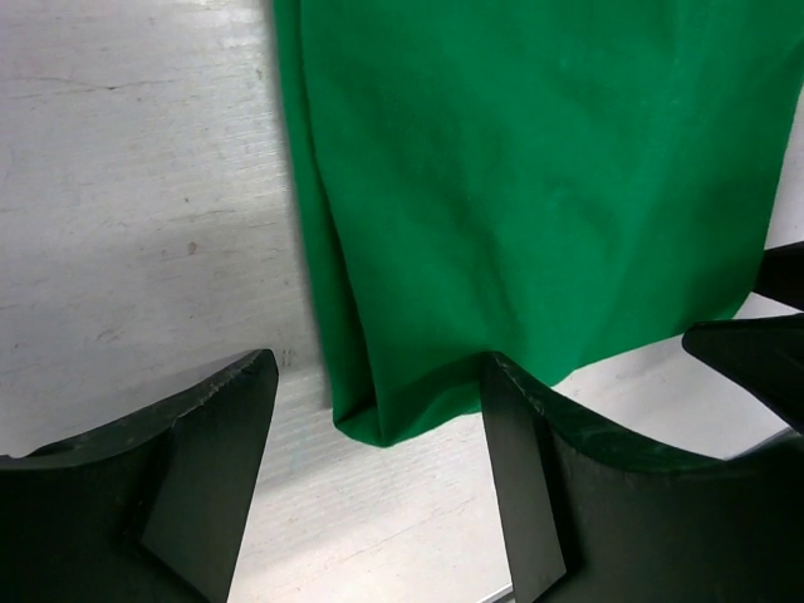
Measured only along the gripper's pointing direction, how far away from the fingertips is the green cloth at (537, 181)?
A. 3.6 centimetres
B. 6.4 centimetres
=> A. 3.6 centimetres
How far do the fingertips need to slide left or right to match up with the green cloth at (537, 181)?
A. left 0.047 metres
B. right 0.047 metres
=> B. right 0.047 metres
